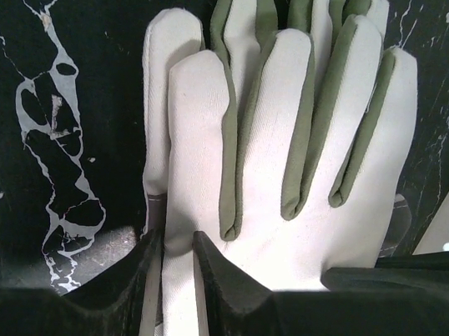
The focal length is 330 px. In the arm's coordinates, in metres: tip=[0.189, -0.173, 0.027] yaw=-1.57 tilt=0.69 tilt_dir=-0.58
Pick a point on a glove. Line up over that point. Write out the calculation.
Glove: pixel (293, 160)
Going straight down, the gripper lands at: (176, 237)
Offset right in the picture ≈ 0.055 m
Offset up in the picture ≈ 0.033 m
Picture right, in the arm's axes = (cos(yaw), sin(yaw)) = (cos(-1.57), sin(-1.57)) = (0.001, -1.000)
Picture up, in the arm's axes = (-sin(yaw), cos(yaw)) = (1.000, 0.001)
Move = offset right · picture right + offset up · picture up = 0.055 · (0.001, -1.000) + 0.033 · (1.000, 0.001) = (0.033, -0.055) m
Goal = tip + move = (0.189, -0.173) + (0.033, -0.055) = (0.222, -0.228) m
Length of the move = √(0.033² + (-0.055)²) = 0.064 m
Already lined up (within 0.02 m)? 0.064 ≥ 0.02, so no
